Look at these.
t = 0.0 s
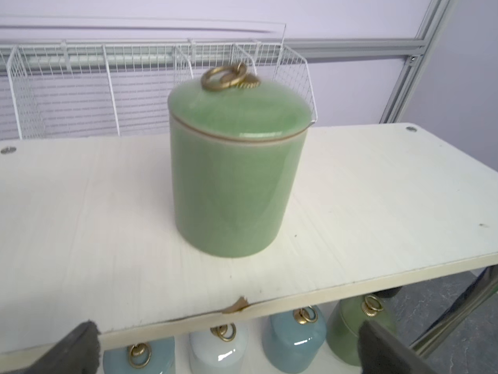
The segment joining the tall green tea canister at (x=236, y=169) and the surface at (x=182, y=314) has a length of 7.8 cm.
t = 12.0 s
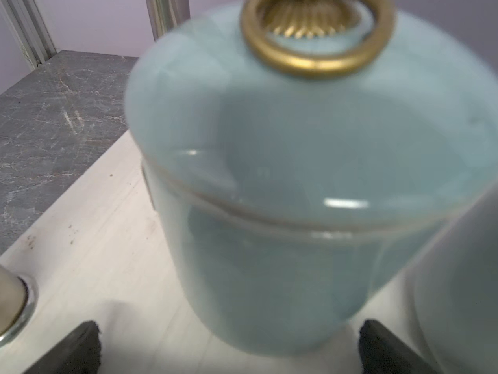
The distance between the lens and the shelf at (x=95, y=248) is 12.1 cm.
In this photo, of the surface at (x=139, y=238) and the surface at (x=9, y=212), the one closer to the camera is the surface at (x=139, y=238).
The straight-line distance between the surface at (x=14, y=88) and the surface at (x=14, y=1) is 13.8 cm.
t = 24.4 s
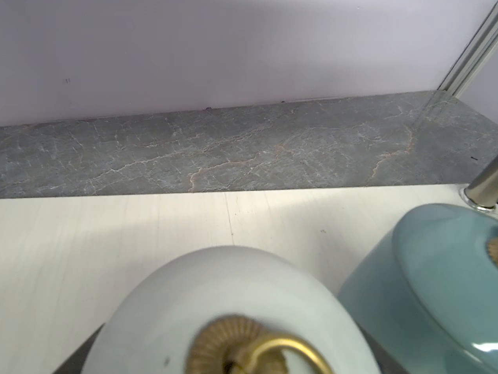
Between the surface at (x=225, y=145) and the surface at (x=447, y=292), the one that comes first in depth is the surface at (x=447, y=292).
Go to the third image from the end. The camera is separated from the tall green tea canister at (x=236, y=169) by 12.9 cm.
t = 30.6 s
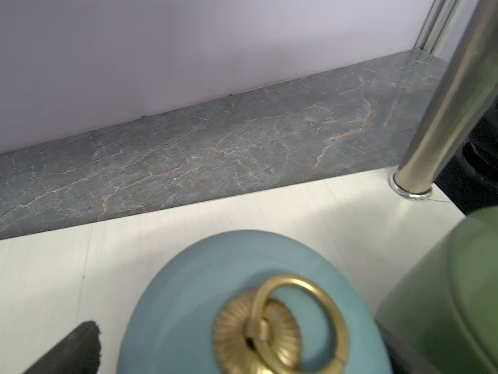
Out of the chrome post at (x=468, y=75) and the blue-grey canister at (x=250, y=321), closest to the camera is the blue-grey canister.
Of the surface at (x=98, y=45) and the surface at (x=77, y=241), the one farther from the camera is the surface at (x=98, y=45).
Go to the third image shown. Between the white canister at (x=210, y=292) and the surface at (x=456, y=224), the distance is 11.4 cm.
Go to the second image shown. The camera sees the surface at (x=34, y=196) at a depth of 21.7 cm.
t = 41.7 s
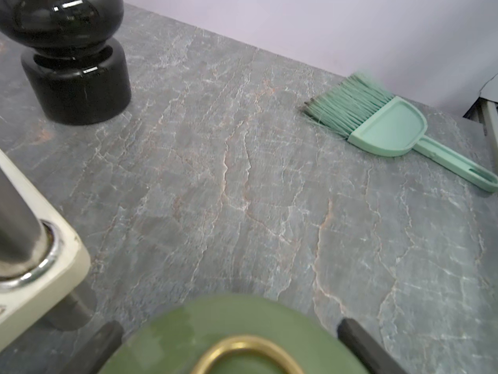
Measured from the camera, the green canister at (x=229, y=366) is 6.0 cm away.
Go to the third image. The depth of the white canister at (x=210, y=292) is 6.7 cm.
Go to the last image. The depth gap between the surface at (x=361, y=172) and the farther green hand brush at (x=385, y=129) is 4.1 cm.
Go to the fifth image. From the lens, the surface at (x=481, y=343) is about 18.4 cm away.
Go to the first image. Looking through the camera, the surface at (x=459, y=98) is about 68.9 cm away.
